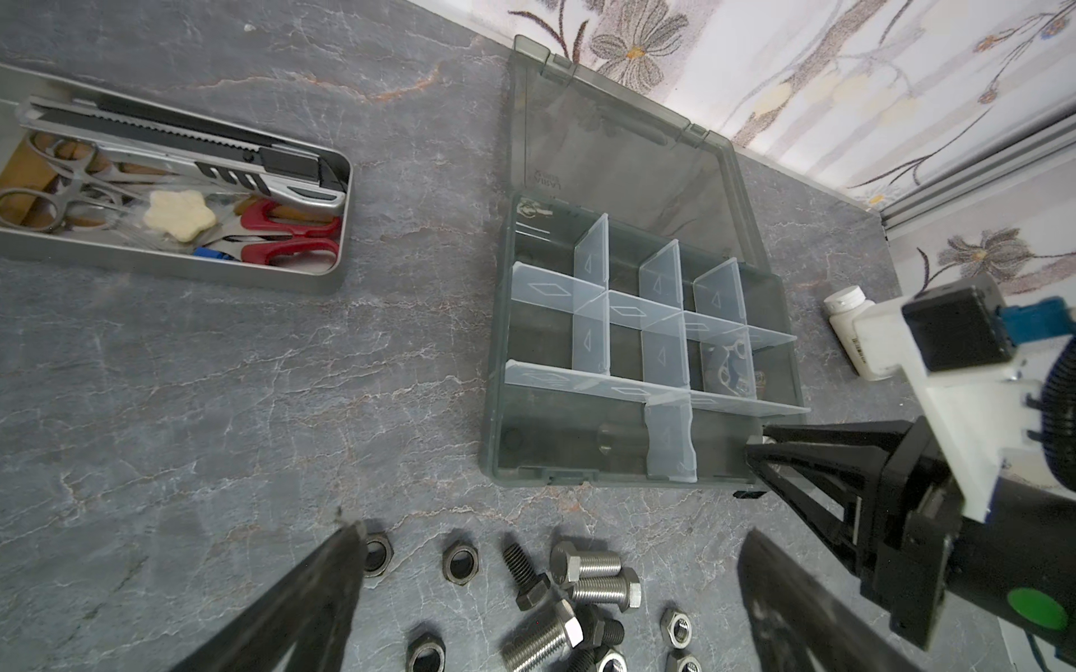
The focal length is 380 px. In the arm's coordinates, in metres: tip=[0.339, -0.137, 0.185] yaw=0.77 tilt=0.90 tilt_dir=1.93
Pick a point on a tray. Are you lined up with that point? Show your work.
Tray: at (325, 279)
Going straight down, the gripper lands at: (428, 500)
Error right in the image ~ -0.077 m
Error up in the image ~ 0.122 m
Image right, in the arm's axes = (cos(yaw), sin(yaw)) = (cos(0.77), sin(0.77)) = (0.718, 0.696)
Image up, in the arm's axes = (-sin(yaw), cos(yaw)) = (-0.696, 0.718)
Move = error right * image right + error up * image up = -0.077 * (0.718, 0.696) + 0.122 * (-0.696, 0.718) = (-0.140, 0.034) m
Goal = tip + move = (0.339, -0.137) + (-0.140, 0.034) = (0.199, -0.103) m
Length of the move = sqrt((-0.140)**2 + 0.034**2) = 0.144 m
Lined up (within 0.02 m)? 0.144 >= 0.02, so no
